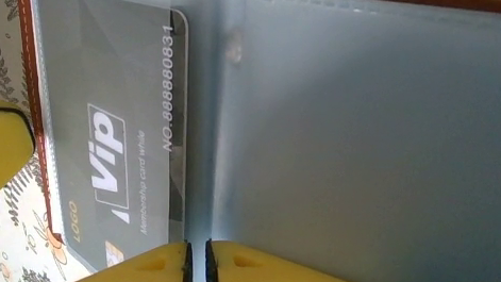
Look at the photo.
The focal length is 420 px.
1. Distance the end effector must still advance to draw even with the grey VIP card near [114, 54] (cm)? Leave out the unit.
2.0
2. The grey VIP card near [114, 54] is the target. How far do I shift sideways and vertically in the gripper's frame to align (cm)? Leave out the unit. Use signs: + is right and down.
-1.9, -4.2
